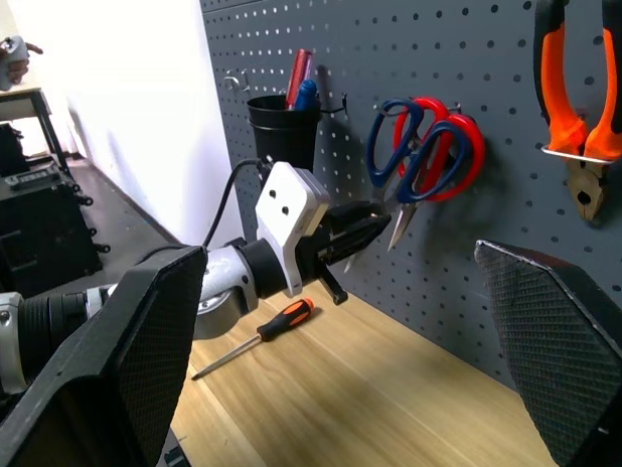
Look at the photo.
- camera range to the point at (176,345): 0.080 metres.
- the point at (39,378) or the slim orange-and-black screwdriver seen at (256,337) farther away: The slim orange-and-black screwdriver seen at (256,337).
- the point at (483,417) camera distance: 0.389 metres.
